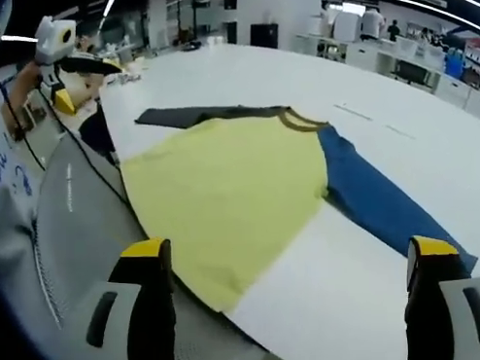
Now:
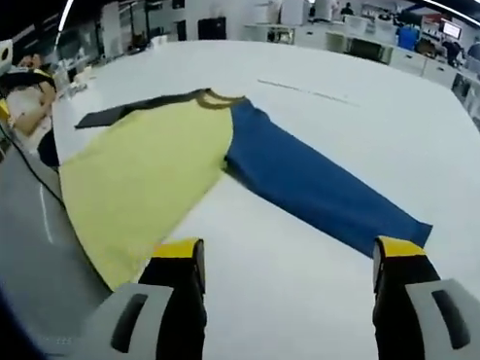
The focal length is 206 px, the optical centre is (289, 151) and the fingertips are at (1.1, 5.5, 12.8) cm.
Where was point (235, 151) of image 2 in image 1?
[334, 181]
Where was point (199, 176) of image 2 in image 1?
[303, 203]
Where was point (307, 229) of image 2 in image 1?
[399, 258]
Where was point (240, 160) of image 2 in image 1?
[342, 191]
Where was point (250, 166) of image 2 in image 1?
[350, 198]
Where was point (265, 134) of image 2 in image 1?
[355, 166]
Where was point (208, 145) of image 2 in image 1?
[304, 171]
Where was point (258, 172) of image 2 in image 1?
[357, 204]
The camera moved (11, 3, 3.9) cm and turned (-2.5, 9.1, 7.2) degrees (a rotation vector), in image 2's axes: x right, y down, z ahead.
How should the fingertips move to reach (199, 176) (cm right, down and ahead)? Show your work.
In image 1: (303, 203)
Lens distortion: too large to triangulate
Depth by eye ~ 27.7 cm
Right of the camera ~ -13.0 cm
Down from the camera ~ 3.7 cm
From the fingertips = (right, down, depth) - fingertips = (-13.0, 3.7, 27.7) - (1.1, 5.5, 12.8) = (-14.1, -1.8, 14.9) cm
Between the fingers? no
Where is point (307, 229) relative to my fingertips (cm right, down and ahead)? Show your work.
In image 1: (399, 258)
Lens distortion: too large to triangulate
Depth by eye ~ 22.8 cm
Right of the camera ~ 2.1 cm
Down from the camera ~ 9.1 cm
From the fingertips = (right, down, depth) - fingertips = (2.1, 9.1, 22.8) - (1.1, 5.5, 12.8) = (1.0, 3.6, 10.0) cm
Between the fingers? no
